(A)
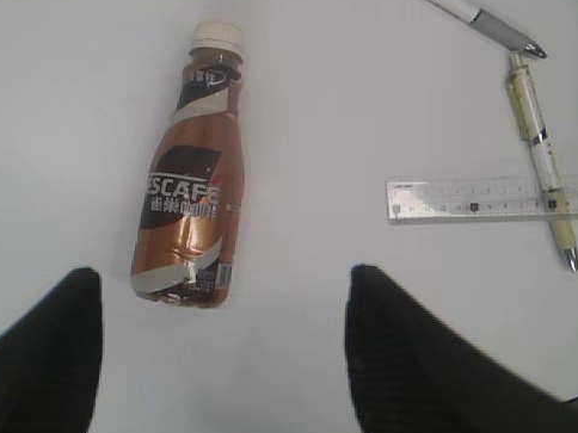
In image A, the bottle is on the left.
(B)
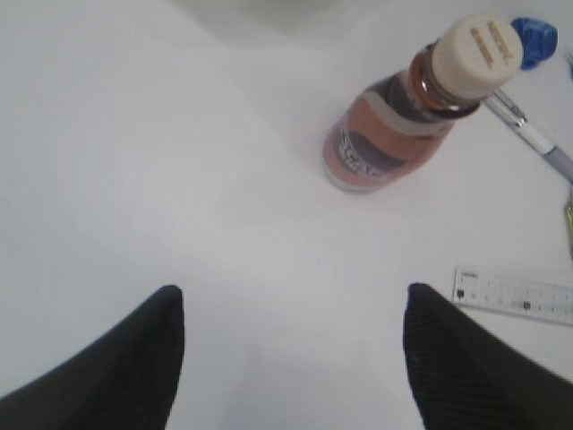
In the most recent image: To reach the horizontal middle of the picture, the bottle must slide left.
